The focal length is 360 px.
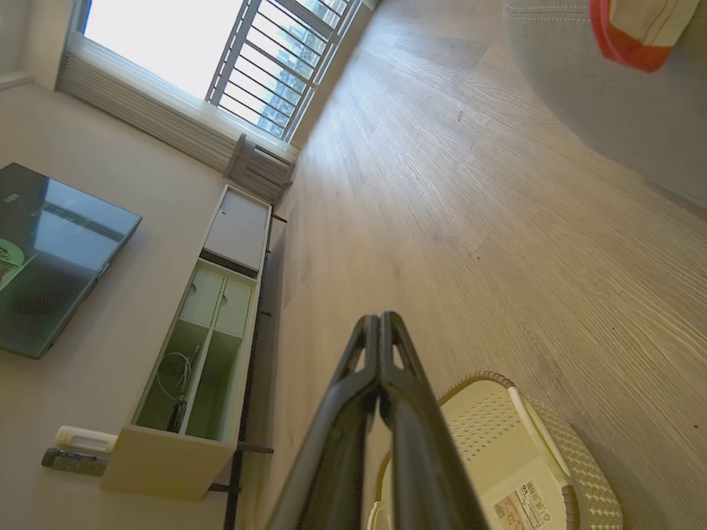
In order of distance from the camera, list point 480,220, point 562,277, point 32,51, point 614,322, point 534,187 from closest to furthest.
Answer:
1. point 614,322
2. point 562,277
3. point 534,187
4. point 480,220
5. point 32,51

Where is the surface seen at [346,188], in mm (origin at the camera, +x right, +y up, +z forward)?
(-32, 390, 1897)

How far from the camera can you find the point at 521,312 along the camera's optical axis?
2.074 feet

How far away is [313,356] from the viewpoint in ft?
4.666

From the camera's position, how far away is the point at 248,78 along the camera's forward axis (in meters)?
3.964

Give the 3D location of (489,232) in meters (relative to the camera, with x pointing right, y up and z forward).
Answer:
(0.300, 0.071, 0.788)

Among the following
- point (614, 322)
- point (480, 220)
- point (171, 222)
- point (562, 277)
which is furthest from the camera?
point (171, 222)

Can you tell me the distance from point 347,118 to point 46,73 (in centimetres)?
306.9

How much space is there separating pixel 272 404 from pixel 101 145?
9.318 feet

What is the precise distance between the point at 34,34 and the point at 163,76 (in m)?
1.081

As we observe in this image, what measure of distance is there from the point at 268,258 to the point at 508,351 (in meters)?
2.610

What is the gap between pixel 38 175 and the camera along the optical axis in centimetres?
231.0

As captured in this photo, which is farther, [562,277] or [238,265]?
[238,265]

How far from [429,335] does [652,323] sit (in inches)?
18.04

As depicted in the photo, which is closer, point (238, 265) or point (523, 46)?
point (523, 46)

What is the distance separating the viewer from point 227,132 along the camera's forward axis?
3.742m

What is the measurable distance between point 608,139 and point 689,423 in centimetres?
32.5

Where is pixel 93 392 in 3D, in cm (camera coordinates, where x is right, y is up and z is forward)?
(-109.5, -54.2, 159.4)

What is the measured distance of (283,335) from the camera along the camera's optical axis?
1.888 m

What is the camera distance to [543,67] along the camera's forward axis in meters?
0.322

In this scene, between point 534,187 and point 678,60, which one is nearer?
point 678,60

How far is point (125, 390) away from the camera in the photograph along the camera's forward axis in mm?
1660

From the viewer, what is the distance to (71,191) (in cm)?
235.3
